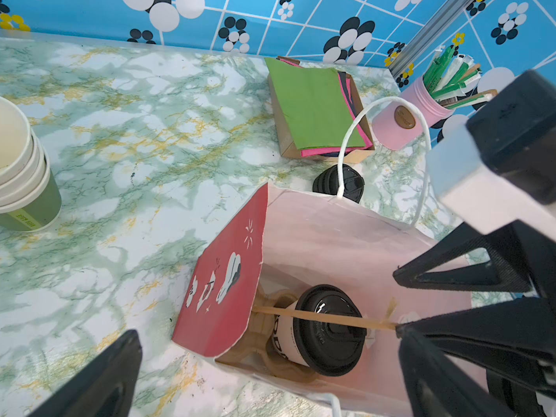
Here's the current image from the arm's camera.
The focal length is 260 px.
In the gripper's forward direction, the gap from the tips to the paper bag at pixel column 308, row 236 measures 170 mm.
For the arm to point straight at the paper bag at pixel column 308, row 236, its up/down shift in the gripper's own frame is 80 mm down.
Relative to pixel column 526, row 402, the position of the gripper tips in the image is higher.
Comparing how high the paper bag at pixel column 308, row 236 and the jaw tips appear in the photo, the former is higher.
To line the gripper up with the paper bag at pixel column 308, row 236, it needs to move 46 mm to the right.
